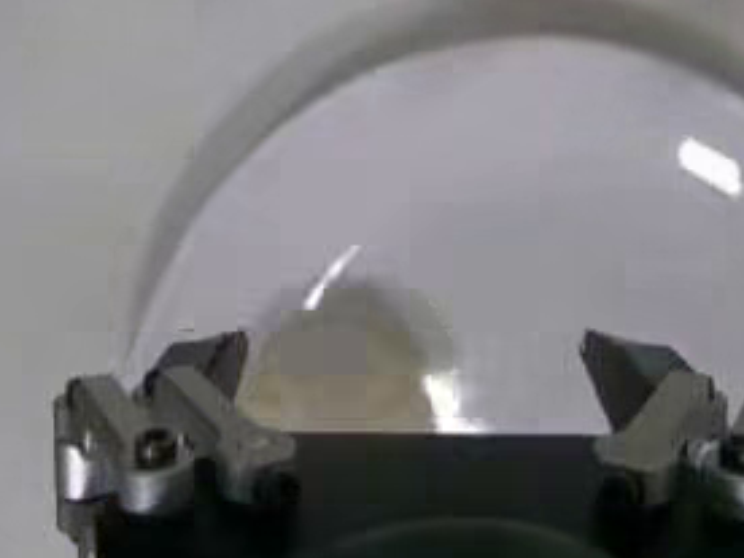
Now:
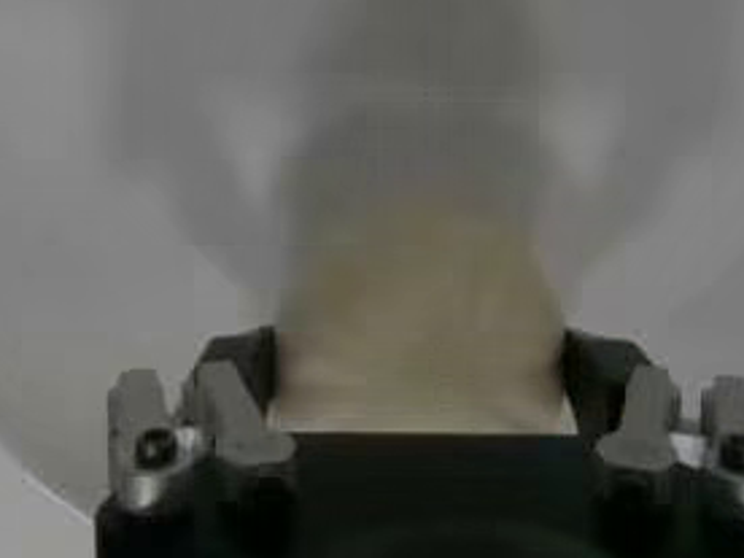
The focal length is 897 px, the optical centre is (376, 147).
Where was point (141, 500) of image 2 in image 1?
on the gripper
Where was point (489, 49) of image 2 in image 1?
hidden
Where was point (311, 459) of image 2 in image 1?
on the gripper
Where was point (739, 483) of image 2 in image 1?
on the gripper
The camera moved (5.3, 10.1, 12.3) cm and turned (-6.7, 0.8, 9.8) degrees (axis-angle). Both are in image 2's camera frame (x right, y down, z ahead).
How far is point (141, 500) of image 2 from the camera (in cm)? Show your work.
In image 1: it moves with the camera, so can't triangulate
Estimated depth ≈ 14.3 cm
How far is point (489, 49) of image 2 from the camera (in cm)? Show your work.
In image 1: hidden, so can't triangulate
Estimated depth ≈ 25.4 cm
